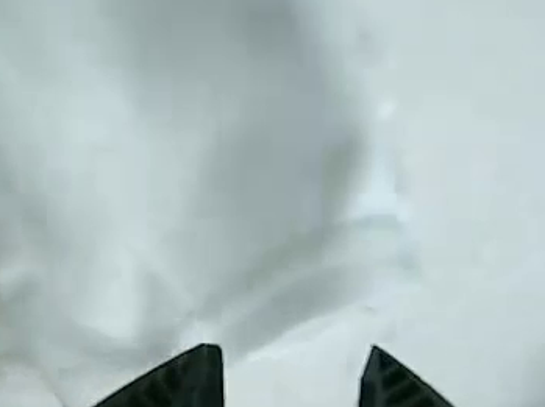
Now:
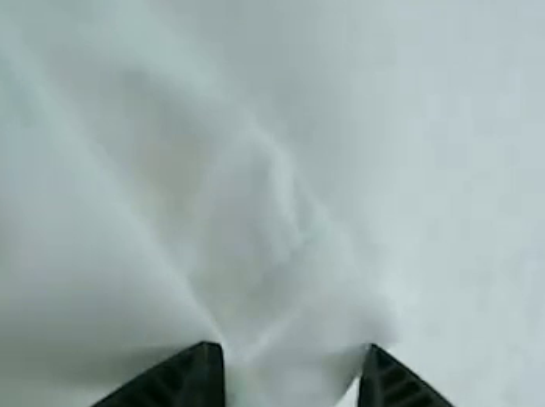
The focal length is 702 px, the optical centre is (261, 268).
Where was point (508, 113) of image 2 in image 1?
[513, 148]
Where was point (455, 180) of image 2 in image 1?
[476, 178]
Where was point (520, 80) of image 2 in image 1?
[523, 131]
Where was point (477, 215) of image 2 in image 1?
[483, 201]
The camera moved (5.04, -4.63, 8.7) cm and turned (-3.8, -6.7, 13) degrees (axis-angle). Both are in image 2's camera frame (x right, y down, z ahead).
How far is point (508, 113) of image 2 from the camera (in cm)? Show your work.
In image 1: (513, 148)
Lens distortion: small
With the camera's turn undone = (513, 148) rotated by (3.8, 6.7, -13) degrees = (573, 25)
Parallax in y = 25 - 113 = -88 px
Pixels from centre = 25 - 268 = -243 px
Depth = (focal length * move down - pixels from centre * move ahead) / parallax = (702 * (-4.63) - (-243) * 8.7) / (-88) = (-3250.26 - (-2114.1)) / (-88) = -1136.16 / (-88) = 12.9 cm
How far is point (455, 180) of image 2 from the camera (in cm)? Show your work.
In image 1: (476, 178)
Lens distortion: small
With the camera's turn undone = (476, 178) rotated by (3.8, 6.7, -13) degrees = (539, 67)
Parallax in y = 67 - 180 = -113 px
Pixels from centre = 67 - 268 = -201 px
Depth = (focal length * move down - pixels from centre * move ahead) / parallax = (702 * (-4.63) - (-201) * 8.7) / (-113) = (-3250.26 - (-1748.7)) / (-113) = -1501.56 / (-113) = 13.3 cm
